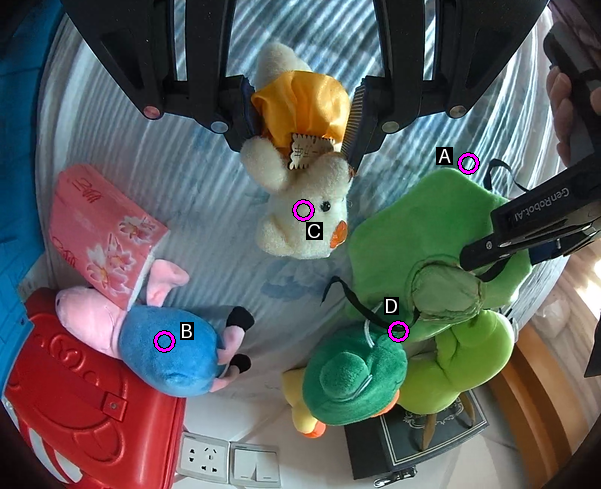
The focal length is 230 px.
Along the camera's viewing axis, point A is 17.3 cm out.
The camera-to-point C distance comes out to 9.9 cm.
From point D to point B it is 21.4 cm.
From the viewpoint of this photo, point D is 20.2 cm away.
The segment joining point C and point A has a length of 18.1 cm.
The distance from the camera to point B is 14.8 cm.
